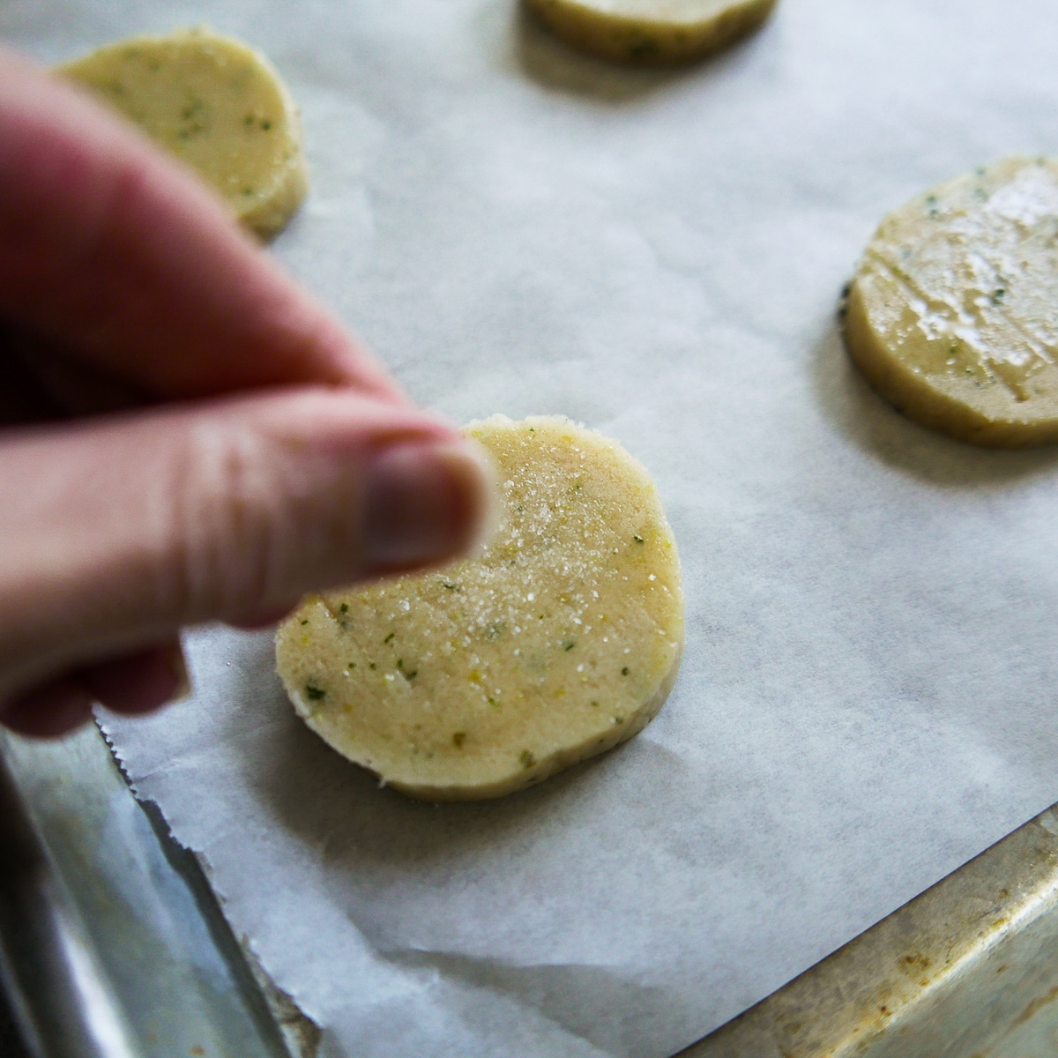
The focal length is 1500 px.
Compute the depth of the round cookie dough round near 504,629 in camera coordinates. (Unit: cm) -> Roughly 18 cm.
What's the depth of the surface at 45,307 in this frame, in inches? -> Maybe 6 in.
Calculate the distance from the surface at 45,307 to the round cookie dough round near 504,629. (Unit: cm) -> That's roughly 7 cm.
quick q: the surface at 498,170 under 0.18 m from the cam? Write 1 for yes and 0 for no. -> 0
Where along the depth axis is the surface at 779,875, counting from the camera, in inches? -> 7 in, roughly.
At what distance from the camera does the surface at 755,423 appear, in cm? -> Looks like 21 cm.
